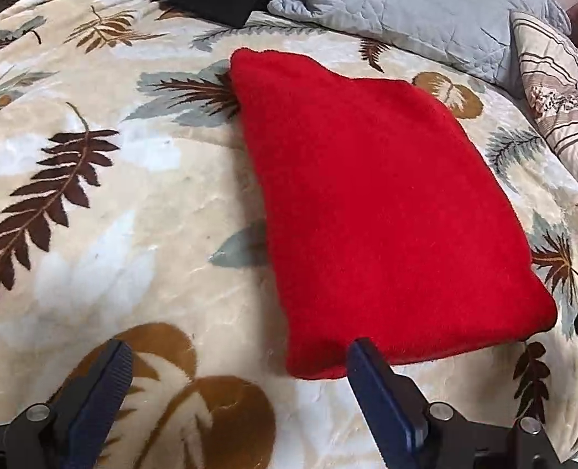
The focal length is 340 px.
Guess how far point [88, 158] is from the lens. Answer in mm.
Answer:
I'd estimate 211 millimeters.
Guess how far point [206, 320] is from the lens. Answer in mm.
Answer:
I'd estimate 169 millimeters.
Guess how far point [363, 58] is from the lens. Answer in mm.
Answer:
I'd estimate 422 millimeters.
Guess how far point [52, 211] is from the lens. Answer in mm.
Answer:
I'd estimate 177 millimeters.
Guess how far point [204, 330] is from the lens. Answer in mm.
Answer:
I'd estimate 165 millimeters.
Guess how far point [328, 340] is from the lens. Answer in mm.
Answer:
I'd estimate 135 millimeters.
